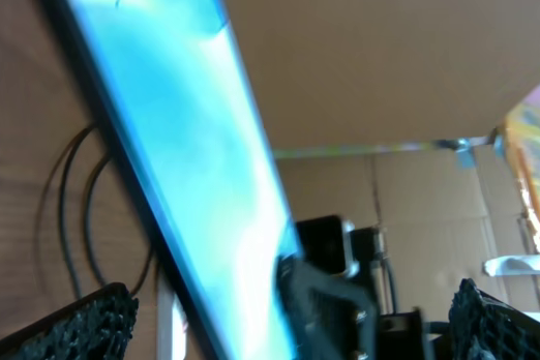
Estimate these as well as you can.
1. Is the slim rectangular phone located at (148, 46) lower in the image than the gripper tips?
No.
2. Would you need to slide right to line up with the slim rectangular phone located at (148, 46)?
No
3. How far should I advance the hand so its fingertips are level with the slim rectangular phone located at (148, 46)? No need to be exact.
Along the tool axis, the slim rectangular phone located at (148, 46) sits beyond the tool tip by 2 centimetres.
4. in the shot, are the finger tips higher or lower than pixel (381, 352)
In the shot, the finger tips appear higher than pixel (381, 352).
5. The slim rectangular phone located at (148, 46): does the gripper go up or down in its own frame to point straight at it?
To aim directly at the slim rectangular phone located at (148, 46), the end effector must shift, in its own frame, up.
